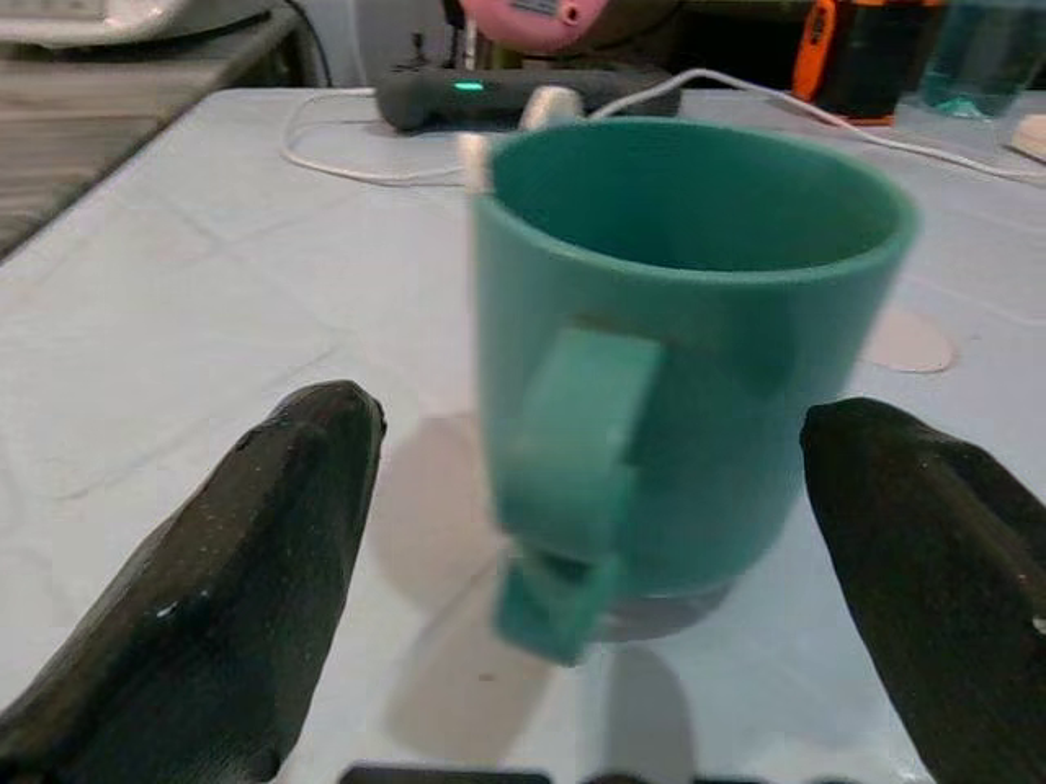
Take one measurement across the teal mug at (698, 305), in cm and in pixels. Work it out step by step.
Physical size: about 10.3 cm
Endpoints: (695, 122), (703, 591)
Size in the image = sqrt((703 - 695)^2 + (591 - 122)^2) = 469 px
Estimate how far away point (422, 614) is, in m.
0.153
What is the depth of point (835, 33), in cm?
45.0
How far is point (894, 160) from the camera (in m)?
0.417
